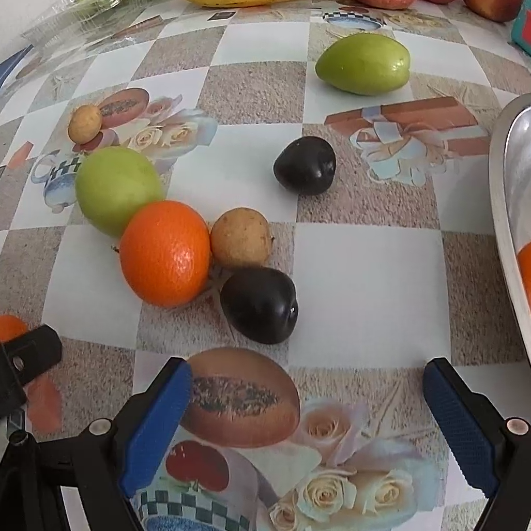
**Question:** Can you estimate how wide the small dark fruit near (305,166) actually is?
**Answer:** around 2.5 centimetres

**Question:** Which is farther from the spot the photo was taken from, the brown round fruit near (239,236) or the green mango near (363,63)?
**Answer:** the green mango

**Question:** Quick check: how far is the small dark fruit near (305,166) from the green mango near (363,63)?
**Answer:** around 7.3 centimetres

